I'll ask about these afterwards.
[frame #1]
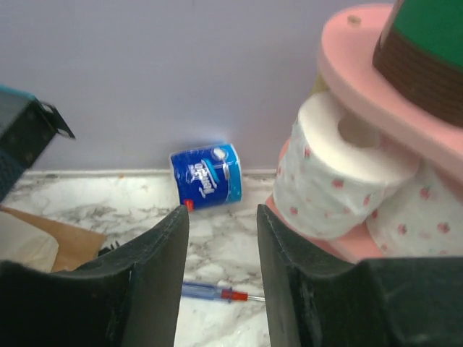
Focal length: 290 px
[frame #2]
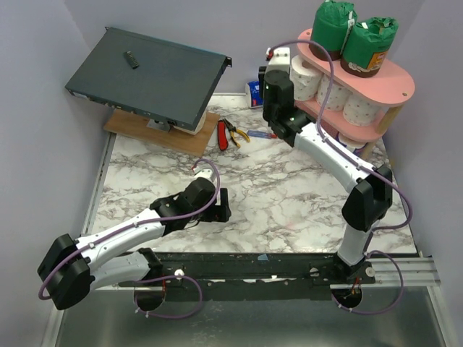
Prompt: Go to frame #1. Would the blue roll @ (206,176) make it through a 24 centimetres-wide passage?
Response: yes

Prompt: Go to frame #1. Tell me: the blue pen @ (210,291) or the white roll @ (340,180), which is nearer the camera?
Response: the white roll

